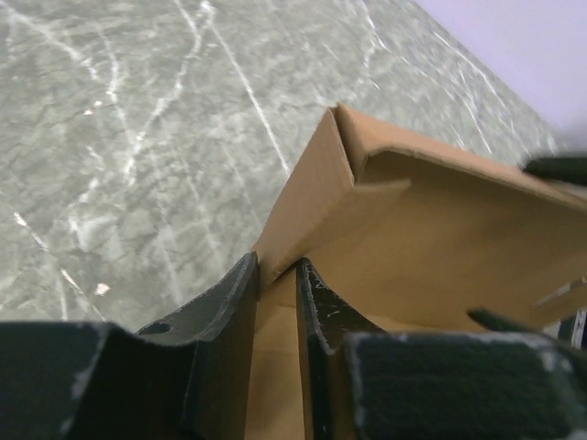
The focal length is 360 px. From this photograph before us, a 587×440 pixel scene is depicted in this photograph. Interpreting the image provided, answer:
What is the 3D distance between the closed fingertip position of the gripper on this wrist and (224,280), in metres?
0.04

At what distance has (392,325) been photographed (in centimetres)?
22.6

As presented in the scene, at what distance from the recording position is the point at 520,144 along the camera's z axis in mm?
453

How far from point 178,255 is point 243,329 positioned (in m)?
0.12

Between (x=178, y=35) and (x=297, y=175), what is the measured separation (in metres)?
0.24

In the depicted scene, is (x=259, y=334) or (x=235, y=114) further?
(x=235, y=114)

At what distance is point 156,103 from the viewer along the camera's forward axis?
0.846 ft

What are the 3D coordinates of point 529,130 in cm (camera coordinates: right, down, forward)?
(32.4, -12.5, 48.5)

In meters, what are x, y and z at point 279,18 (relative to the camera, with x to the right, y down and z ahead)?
(-0.014, -0.214, 0.375)

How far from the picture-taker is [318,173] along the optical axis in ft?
0.39

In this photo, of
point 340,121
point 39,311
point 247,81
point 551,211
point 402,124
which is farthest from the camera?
point 402,124

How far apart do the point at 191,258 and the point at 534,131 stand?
50.1 cm

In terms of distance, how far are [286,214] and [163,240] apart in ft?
0.34

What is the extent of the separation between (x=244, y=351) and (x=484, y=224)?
11.2 centimetres

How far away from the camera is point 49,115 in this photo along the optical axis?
0.22 metres

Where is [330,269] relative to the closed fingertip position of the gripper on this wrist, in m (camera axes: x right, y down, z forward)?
(0.024, 0.005, 0.019)

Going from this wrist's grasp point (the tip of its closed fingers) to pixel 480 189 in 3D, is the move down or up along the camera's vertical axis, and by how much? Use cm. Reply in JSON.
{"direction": "up", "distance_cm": 3.0}

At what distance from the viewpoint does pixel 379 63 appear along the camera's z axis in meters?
0.41

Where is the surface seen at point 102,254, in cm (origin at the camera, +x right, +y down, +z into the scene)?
(-10.3, 1.7, 19.3)

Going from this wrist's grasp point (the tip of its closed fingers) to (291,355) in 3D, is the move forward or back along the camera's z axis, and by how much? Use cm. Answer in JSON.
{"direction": "forward", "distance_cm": 4.8}

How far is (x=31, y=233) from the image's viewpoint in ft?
0.61

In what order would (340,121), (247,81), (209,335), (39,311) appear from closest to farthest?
(209,335), (340,121), (39,311), (247,81)

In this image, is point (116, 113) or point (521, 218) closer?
point (521, 218)

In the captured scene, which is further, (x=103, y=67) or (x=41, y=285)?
(x=103, y=67)

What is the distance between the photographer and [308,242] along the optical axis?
127 millimetres

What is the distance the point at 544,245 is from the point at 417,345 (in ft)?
0.56

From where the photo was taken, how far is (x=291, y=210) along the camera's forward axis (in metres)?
0.14
